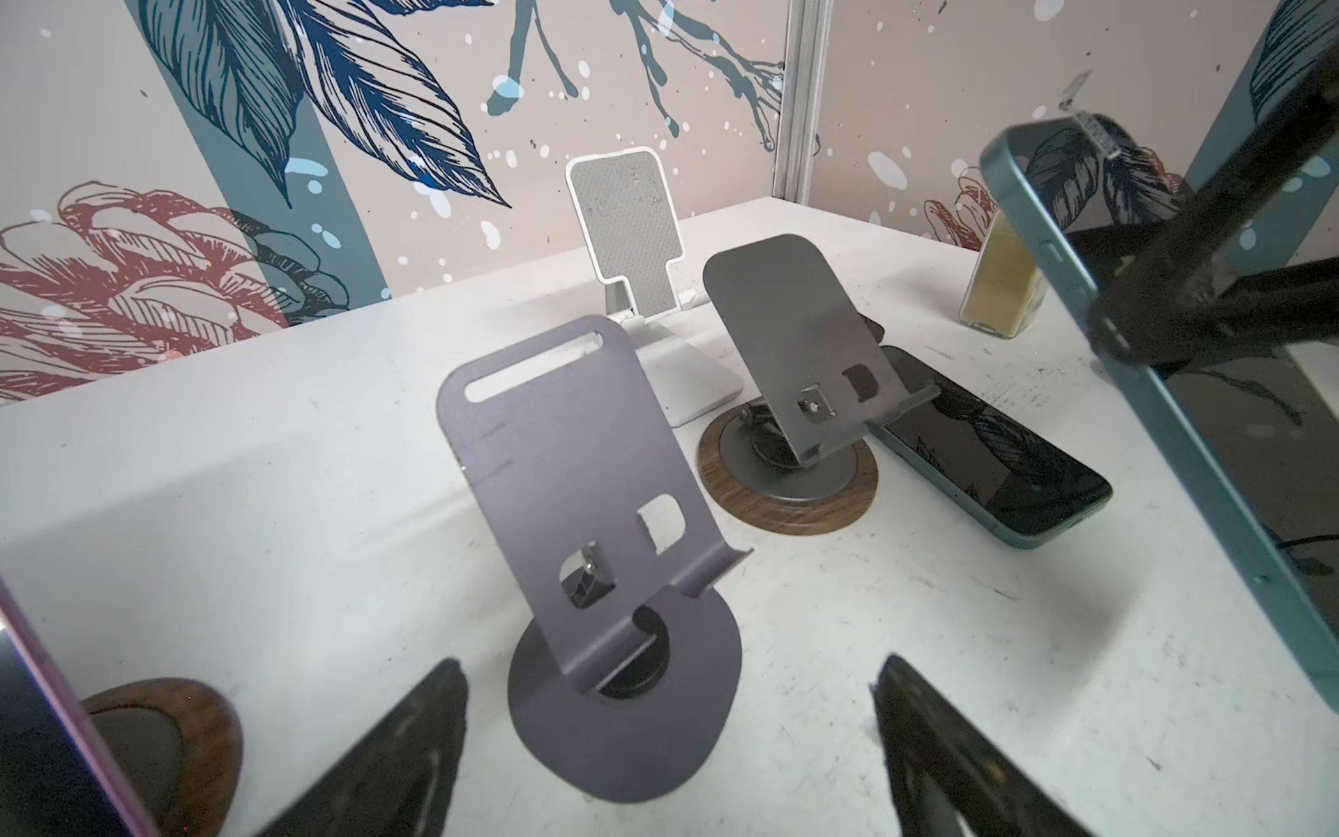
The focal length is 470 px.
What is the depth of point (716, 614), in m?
0.191
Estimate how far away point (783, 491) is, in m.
0.230
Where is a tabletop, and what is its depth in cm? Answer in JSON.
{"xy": [218, 471], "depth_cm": 26.3}
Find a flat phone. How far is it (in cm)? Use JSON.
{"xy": [992, 448], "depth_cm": 25.2}
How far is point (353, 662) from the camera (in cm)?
17.9
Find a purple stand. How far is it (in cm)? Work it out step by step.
Location: (578, 471)
Edges: (553, 328), (668, 792)
Size in pixels = sqrt((668 - 553)^2 + (792 - 328)^2) = 478 px
Actual size: about 13.9 cm
Depth = focal length * actual size / size in pixels = 470 * 13.9 / 478 = 13.7 cm
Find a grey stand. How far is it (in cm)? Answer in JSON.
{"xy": [789, 340], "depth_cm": 20.8}
